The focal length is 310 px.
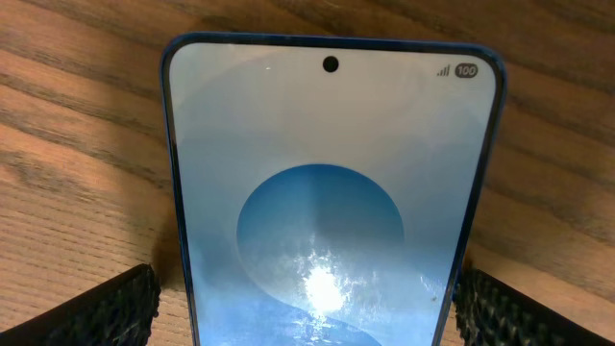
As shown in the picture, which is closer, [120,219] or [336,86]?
[336,86]

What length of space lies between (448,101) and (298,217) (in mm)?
45

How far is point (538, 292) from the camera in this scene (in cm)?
9.8

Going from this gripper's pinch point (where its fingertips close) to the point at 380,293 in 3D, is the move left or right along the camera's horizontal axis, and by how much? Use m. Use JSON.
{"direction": "right", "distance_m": 0.021}

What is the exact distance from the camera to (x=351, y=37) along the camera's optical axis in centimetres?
7.3

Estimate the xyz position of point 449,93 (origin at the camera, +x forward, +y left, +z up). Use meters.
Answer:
(0.069, -0.031, 0.018)

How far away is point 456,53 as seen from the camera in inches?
2.61

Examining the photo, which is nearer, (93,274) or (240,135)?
(240,135)

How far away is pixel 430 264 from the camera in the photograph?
84 millimetres

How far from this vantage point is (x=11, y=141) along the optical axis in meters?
0.084

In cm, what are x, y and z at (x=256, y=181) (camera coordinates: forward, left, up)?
(7.7, 1.3, -0.2)

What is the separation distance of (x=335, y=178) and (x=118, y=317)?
6.4 centimetres

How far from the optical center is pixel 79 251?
9.7 cm

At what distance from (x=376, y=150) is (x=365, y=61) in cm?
2.0

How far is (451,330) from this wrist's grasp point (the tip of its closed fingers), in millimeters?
53

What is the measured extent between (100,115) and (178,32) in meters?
0.031

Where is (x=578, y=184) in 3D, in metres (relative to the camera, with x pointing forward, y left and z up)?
(0.084, -0.074, -0.003)

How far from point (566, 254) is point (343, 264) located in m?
0.068

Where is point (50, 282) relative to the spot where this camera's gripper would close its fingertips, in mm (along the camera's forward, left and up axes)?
(6, 84, -2)

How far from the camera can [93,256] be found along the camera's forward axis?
0.097 metres

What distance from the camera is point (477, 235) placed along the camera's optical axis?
3.58 inches

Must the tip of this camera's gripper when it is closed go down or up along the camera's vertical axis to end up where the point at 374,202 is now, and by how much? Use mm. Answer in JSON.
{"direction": "up", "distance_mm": 27}

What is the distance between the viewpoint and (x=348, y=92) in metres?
0.069

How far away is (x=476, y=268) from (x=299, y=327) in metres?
0.055

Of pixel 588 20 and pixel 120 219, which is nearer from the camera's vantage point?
pixel 588 20
